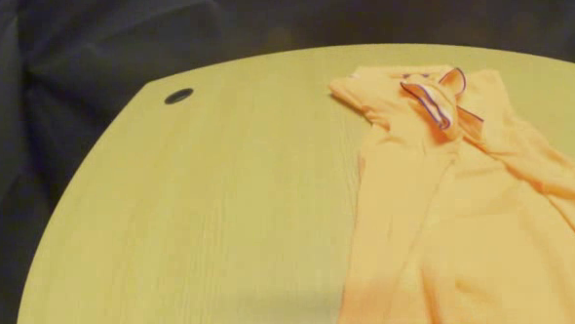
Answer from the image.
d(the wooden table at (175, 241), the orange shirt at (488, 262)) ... 26.9 cm.
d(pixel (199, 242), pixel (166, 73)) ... 61.5 cm.
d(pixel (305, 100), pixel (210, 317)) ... 36.2 cm.
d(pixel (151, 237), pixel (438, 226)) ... 26.5 cm.
